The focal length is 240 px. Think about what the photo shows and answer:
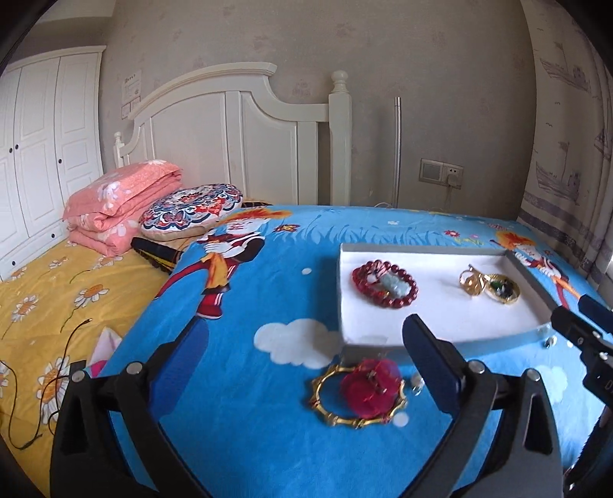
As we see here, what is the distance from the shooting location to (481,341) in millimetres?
156

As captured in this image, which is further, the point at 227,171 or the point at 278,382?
the point at 227,171

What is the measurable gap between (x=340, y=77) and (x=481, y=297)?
0.786 metres

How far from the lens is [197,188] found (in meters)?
0.808

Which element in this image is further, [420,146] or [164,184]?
[164,184]

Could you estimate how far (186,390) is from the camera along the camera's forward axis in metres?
0.158

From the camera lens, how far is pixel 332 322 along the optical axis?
23.1 cm

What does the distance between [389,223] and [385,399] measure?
0.374 m

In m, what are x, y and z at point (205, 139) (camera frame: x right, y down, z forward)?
(-0.455, -0.516, 0.923)

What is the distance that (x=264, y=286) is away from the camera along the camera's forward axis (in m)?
0.287

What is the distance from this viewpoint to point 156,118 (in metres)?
0.942

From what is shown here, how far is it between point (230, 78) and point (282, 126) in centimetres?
33.5

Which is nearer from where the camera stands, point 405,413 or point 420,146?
point 405,413

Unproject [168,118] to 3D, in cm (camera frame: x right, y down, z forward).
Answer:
(-70.9, -68.9, 92.5)

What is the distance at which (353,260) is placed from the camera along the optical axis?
305mm

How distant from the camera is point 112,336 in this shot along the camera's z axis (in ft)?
0.989

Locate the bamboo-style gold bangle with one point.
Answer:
[358,423]

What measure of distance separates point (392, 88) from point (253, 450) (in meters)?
0.972
